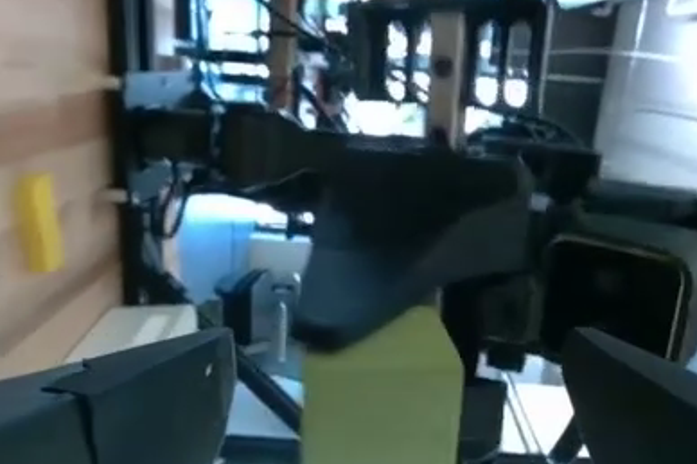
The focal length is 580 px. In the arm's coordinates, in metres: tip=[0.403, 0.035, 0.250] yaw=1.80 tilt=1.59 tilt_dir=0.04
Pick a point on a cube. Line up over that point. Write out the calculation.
Cube: pixel (381, 403)
Spot straight below the gripper: (404, 357)
Error right in the image: about -0.009 m
Error up in the image: about 0.003 m
Image right, in the arm's axes = (cos(yaw), sin(yaw)) = (cos(1.80), sin(1.80)) = (-0.227, 0.974)
Image up, in the arm's axes = (-sin(yaw), cos(yaw)) = (-0.974, -0.227)
Move = error right * image right + error up * image up = -0.009 * (-0.227, 0.974) + 0.003 * (-0.974, -0.227) = (-0.001, -0.009) m
Target = tip + move = (0.403, 0.035) + (-0.001, -0.009) = (0.402, 0.026) m
Distance to move = sqrt((-0.001)^2 + (-0.009)^2) = 0.009 m
Already lined up (within 0.02 m)? 0.009 < 0.02, so yes
